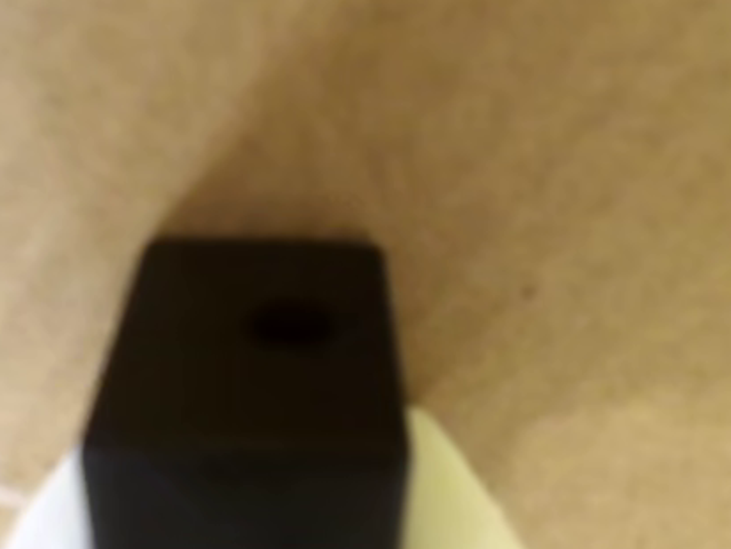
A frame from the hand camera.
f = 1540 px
At what distance from the camera does the point at (632, 326) appear in inches? A rough figure will do. Leave out the unit.
3
Quick one: depth of the point at (499, 350) in inches? A rough figure will do. Leave out the unit.
3
I'd like the distance from the camera to the point at (43, 47). Measure in inches. A rough figure will do. Leave out the unit.
3
How far does the point at (494, 87) lie from the point of view of this shot in inches? A rough figure will do. Leave out the unit.
3
What's the distance from my viewpoint to the point at (517, 141) in inches? A rough figure will do. Leave out the unit.
3
If I'm looking through this camera, how far away is the point at (281, 219) in inches? A rough figure will do. Leave out the unit.
3
Camera distance of the point at (479, 109) in inches? A rough figure will do. Leave out the unit.
3
